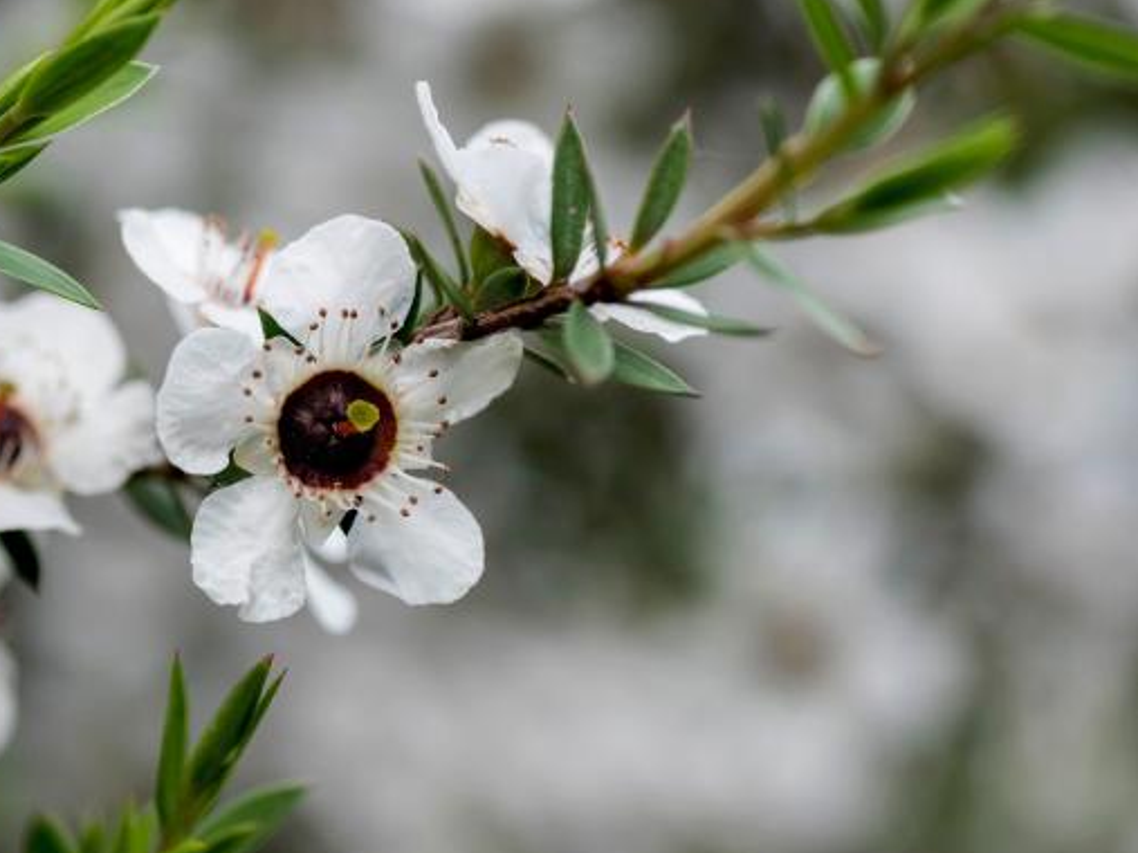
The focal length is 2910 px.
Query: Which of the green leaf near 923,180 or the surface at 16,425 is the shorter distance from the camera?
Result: the green leaf near 923,180
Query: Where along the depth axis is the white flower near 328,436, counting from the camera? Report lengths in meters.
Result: 0.119 meters
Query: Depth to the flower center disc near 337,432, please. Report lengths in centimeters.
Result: 11.9 centimeters
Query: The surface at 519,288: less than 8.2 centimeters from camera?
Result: no
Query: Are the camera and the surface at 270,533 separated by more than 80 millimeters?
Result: yes
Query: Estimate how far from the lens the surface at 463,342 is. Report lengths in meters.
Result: 0.115 meters
